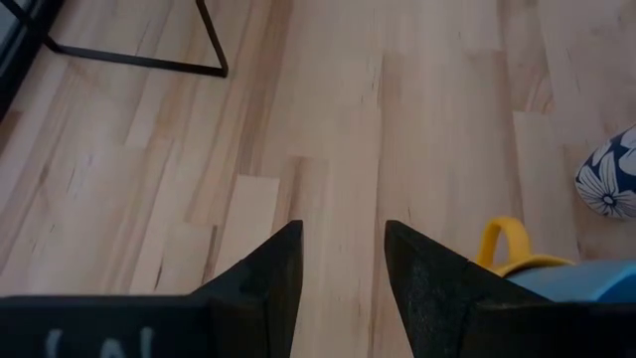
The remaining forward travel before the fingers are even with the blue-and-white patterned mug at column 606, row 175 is 16 cm.
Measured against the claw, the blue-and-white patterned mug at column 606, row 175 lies right.
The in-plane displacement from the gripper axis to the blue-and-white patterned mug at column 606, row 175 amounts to 23 cm to the right and 3 cm down.
